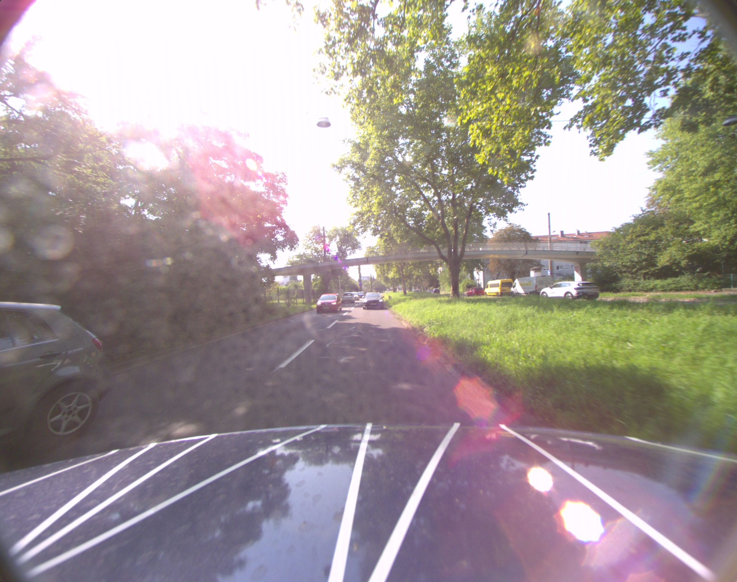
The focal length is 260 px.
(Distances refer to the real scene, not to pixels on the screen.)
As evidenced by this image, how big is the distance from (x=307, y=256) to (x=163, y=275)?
104 ft

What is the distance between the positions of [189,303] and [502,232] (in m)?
53.2

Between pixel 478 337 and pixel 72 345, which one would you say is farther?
pixel 478 337

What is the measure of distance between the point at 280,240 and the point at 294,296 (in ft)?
34.0

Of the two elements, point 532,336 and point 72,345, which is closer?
point 72,345

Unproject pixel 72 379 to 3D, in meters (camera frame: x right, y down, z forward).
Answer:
(-3.25, 0.94, 2.83)

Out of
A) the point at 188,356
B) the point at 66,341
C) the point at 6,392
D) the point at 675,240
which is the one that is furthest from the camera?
the point at 675,240

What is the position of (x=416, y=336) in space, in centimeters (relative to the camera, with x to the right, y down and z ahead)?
(163, 149, 917)

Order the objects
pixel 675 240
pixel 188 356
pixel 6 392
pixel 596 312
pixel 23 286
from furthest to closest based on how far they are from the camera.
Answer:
pixel 675 240 > pixel 596 312 > pixel 188 356 > pixel 23 286 > pixel 6 392

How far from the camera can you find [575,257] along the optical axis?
32051mm

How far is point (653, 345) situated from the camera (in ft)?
13.2

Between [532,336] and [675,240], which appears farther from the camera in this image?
[675,240]

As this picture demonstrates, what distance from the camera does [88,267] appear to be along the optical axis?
209 inches

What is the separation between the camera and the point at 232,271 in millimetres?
11631

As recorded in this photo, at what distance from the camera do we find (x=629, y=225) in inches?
1017

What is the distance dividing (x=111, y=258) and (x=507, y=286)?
40.0m

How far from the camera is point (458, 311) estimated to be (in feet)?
35.6

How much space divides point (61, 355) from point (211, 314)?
7407mm

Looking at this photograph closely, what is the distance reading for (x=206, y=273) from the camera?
9184 mm

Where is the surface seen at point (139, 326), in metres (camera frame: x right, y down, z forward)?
(-5.96, 0.84, 6.70)

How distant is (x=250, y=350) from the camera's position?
7838 millimetres

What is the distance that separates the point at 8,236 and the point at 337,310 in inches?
631

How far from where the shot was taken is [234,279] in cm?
1127
